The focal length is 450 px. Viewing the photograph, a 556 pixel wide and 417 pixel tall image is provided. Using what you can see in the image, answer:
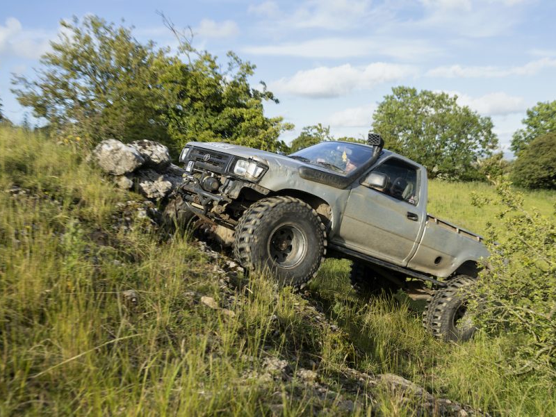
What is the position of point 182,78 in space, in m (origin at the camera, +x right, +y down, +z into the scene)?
(-3.27, -4.47, 15.48)

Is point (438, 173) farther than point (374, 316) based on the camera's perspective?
Yes

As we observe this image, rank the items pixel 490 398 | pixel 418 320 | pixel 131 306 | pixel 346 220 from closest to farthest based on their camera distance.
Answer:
1. pixel 131 306
2. pixel 490 398
3. pixel 346 220
4. pixel 418 320

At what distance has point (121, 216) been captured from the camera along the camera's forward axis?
525 centimetres

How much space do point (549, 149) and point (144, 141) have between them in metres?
36.7

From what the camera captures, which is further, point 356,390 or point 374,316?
point 374,316

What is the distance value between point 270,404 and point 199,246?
2955 millimetres

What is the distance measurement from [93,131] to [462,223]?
55.6 ft

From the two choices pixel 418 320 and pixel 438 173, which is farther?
pixel 438 173

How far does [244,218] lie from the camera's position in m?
4.63

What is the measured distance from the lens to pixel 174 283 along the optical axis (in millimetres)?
3763

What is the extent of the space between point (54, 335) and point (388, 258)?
400 cm

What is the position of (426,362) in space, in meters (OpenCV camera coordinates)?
(1.75, 1.81, 5.23)

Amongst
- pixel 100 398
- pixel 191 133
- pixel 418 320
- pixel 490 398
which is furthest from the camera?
pixel 191 133

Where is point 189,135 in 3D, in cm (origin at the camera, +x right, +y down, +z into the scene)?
(-300, -246, 1530)

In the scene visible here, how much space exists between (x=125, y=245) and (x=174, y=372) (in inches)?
89.4

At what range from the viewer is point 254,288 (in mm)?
4486

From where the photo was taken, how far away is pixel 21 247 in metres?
3.45

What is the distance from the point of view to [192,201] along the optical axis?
5.16 meters

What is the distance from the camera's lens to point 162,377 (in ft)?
8.19

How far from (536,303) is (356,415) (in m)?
3.10

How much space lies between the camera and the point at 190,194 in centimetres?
524

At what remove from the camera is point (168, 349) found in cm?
287
